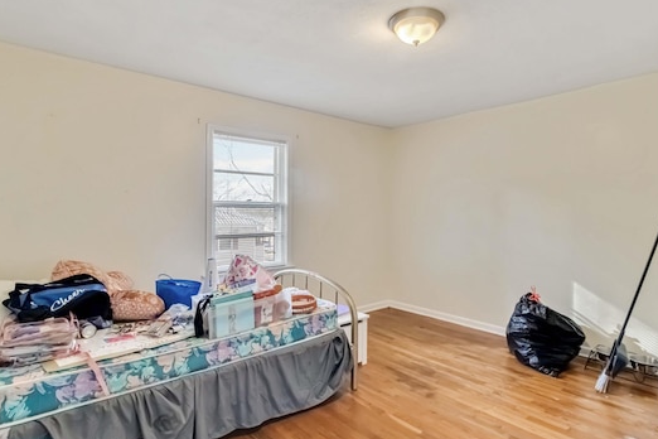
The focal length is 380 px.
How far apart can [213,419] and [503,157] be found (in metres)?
3.54

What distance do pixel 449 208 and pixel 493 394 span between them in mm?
2267

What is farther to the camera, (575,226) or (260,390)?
(575,226)

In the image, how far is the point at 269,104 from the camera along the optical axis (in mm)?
3978

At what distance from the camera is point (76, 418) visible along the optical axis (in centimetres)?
174

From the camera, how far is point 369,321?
4528mm

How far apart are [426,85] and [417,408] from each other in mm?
2603

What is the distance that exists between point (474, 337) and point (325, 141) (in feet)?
8.90

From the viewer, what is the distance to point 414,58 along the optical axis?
2.75 metres

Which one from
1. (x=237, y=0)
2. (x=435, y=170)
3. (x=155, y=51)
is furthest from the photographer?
(x=435, y=170)

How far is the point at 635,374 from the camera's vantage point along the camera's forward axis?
293 cm

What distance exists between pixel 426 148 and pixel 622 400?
3155 mm

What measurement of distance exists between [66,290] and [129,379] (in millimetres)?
670

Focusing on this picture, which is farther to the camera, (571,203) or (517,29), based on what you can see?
(571,203)

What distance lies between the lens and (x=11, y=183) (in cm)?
273

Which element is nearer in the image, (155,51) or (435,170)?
(155,51)

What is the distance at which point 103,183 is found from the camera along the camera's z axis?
10.1 ft

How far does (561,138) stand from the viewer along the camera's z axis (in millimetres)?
3469

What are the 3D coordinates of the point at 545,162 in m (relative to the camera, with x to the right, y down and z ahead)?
(2.12, -0.56, 3.60)

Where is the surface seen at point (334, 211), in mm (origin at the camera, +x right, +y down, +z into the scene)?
(79, -98, 4558)

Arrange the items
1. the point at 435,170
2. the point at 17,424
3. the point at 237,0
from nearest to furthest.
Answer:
the point at 17,424
the point at 237,0
the point at 435,170

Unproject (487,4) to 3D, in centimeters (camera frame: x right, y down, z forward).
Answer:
(85, -115, 199)

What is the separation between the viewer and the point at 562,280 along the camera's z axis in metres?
3.48
